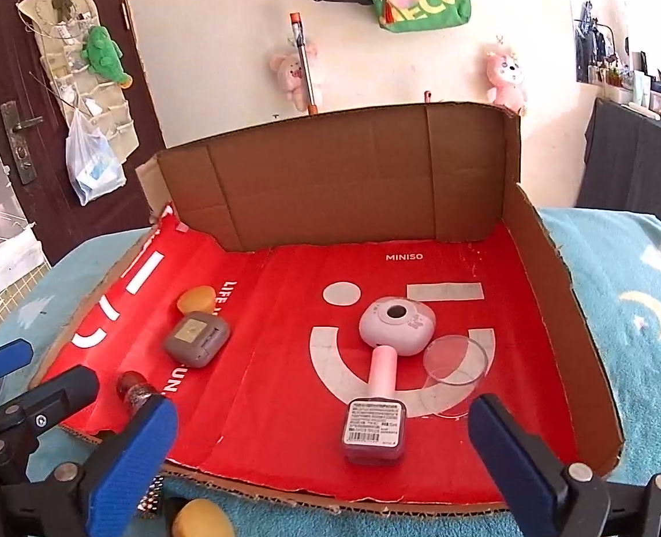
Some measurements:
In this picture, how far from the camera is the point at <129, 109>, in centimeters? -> around 113.0 cm
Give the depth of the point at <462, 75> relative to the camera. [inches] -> around 43.6 in
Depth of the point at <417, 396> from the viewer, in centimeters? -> around 20.9 cm
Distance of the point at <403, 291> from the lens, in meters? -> around 0.297 m
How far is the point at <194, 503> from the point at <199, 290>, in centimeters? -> around 20.9 cm
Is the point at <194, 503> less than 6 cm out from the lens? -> no
